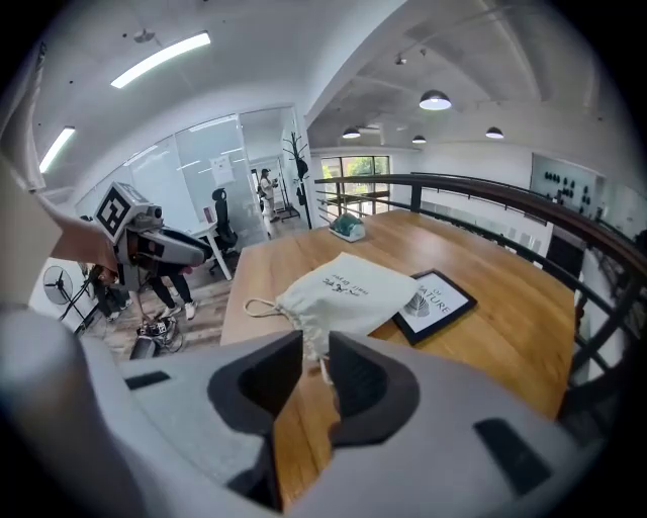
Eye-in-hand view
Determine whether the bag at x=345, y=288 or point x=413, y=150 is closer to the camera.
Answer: The bag at x=345, y=288
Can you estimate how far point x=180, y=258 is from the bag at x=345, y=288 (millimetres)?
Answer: 324 millimetres
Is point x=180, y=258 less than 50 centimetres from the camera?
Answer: Yes
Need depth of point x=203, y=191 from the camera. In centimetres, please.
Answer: 199.7 centimetres
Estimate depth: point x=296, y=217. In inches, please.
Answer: 164.7 inches
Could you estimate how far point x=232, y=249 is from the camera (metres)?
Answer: 2.533 metres
